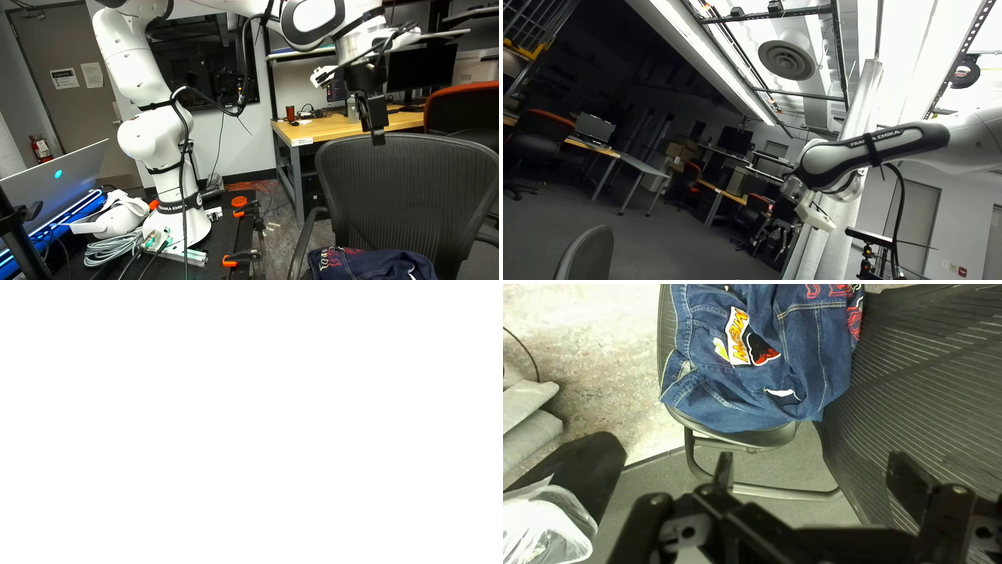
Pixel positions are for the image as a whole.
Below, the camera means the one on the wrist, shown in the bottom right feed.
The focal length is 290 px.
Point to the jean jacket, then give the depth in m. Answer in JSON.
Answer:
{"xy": [756, 375], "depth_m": 0.609}

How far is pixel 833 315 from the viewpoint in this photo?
22.69 inches

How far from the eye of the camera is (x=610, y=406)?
50.94 inches

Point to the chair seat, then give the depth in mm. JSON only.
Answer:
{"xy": [758, 438], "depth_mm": 820}

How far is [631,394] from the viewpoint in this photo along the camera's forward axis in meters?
1.274

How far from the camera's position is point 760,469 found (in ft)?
4.700

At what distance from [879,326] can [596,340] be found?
106.7 cm

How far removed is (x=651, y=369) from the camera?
1230 millimetres

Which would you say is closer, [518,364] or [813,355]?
[813,355]

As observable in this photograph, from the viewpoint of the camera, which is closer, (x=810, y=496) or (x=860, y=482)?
(x=860, y=482)

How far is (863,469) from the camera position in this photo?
23.23 inches

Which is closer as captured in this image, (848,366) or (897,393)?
(897,393)

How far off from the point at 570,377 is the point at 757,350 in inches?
39.08

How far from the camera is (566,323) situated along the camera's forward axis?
111.5 cm

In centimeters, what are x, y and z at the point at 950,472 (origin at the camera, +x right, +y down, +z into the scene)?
(29.5, 7.2, 42.9)

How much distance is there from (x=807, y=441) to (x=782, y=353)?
0.864 m

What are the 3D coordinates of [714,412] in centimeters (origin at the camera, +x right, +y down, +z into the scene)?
(-9.9, -3.2, 72.8)

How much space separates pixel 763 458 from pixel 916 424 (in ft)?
3.180

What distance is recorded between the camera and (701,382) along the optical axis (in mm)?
715
